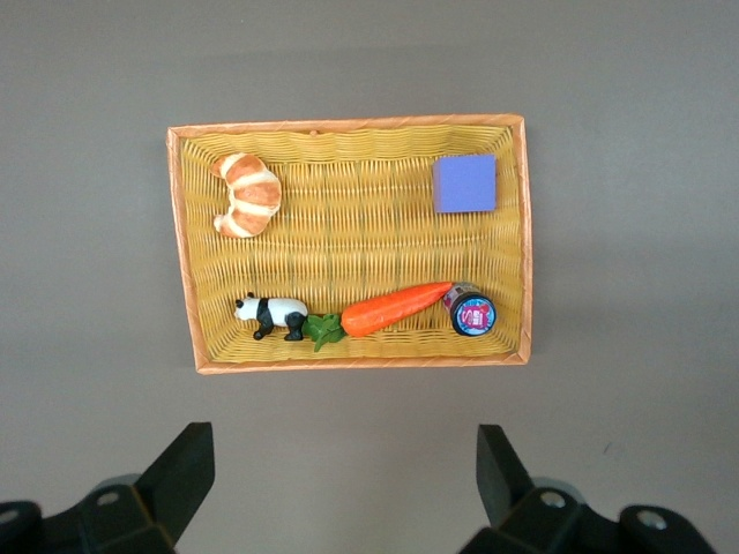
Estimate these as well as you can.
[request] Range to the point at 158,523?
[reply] About 115 mm
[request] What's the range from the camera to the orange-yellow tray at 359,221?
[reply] About 565 mm
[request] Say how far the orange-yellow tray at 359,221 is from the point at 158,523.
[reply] About 472 mm
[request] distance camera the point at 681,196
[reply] About 560 mm
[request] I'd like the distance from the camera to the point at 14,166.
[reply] About 560 mm
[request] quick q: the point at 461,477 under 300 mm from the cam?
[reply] No
